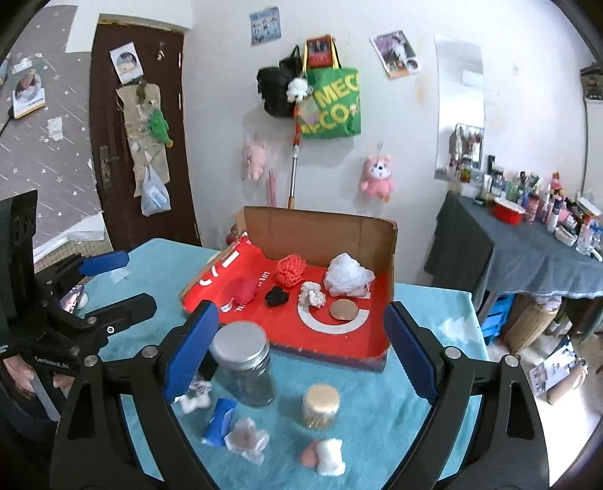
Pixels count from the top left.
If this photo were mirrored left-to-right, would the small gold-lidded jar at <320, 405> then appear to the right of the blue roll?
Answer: no
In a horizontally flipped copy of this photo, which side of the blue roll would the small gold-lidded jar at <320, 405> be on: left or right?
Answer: left
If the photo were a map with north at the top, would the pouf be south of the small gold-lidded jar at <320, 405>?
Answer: no
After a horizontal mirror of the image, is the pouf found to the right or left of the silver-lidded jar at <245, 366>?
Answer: left
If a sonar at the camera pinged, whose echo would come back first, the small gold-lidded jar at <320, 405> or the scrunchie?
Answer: the small gold-lidded jar
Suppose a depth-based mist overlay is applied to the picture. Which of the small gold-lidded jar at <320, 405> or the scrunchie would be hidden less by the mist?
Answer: the small gold-lidded jar
